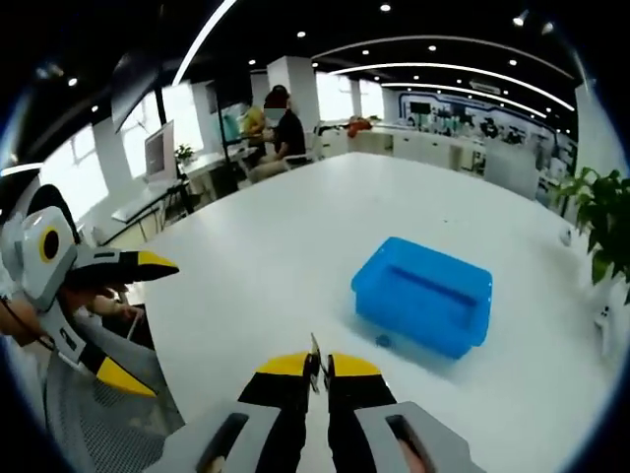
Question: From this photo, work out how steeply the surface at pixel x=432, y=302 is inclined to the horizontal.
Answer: 1°

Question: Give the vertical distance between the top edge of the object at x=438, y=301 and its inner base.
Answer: 49 mm

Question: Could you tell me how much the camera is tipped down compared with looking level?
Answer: 33°

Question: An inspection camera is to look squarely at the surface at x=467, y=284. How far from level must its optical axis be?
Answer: 9°

